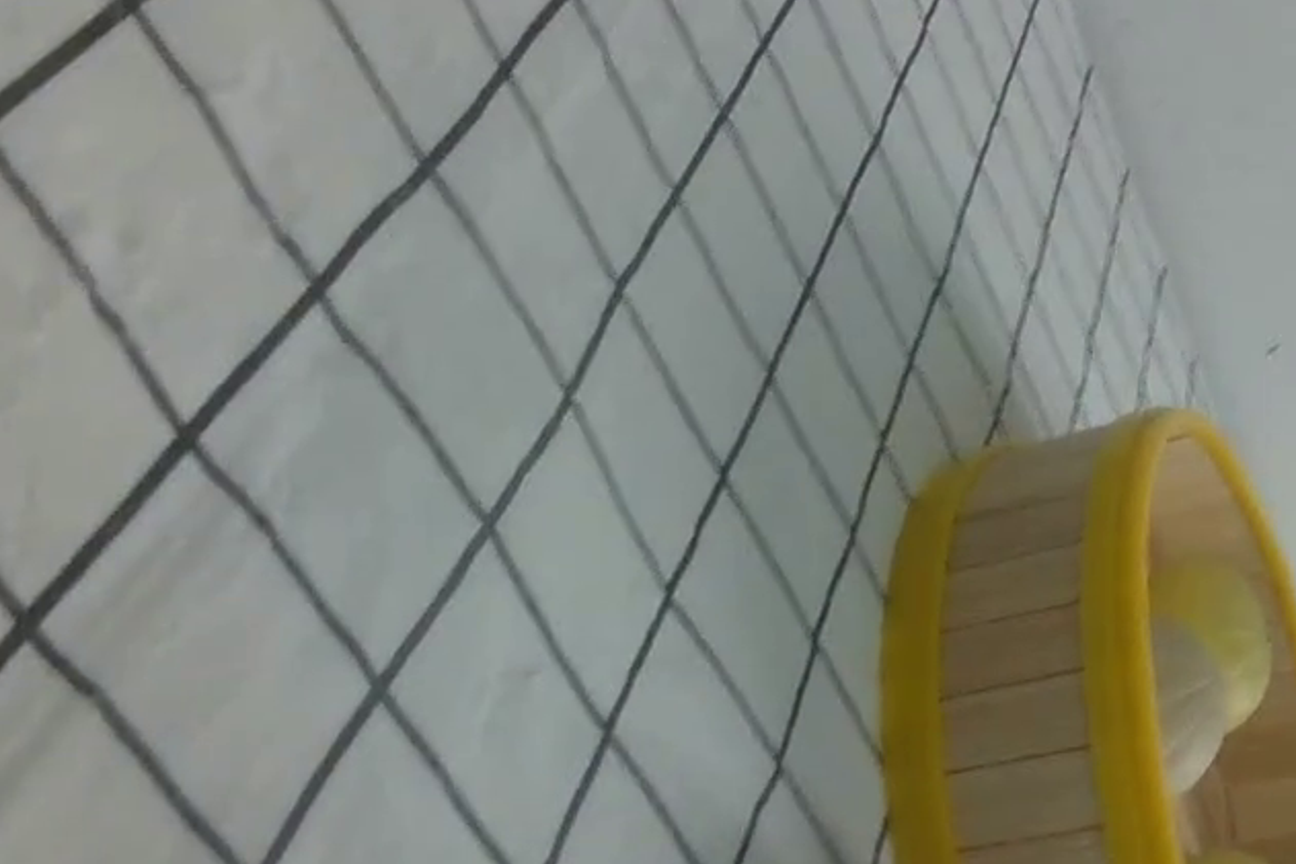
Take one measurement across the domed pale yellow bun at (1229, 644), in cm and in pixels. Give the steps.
Actual span ≈ 5.0 cm
Edges: (1177, 563), (1263, 696)
Span in the image = √((1263 - 1177)² + (696 - 563)²) = 158 px
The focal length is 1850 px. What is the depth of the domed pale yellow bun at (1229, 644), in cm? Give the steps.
Distance from the camera = focal length · actual span / span in the image = 1850 · 5.0 / 158 = 58.5 cm
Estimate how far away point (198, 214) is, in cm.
25.6
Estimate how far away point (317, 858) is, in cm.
25.4
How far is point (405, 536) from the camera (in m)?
0.286
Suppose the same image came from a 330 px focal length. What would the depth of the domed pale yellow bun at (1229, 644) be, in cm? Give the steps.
Distance from the camera = focal length · actual span / span in the image = 330 · 5.0 / 158 = 10.4 cm
